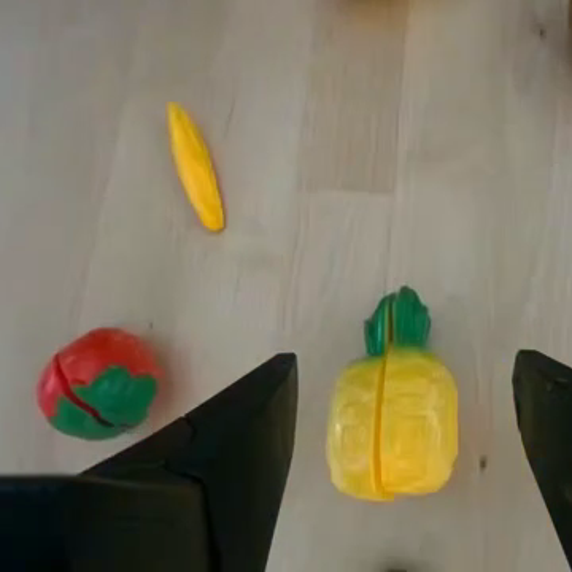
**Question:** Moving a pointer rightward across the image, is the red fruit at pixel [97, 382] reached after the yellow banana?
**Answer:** no

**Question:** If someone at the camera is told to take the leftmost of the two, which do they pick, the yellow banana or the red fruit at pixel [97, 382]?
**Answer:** the red fruit

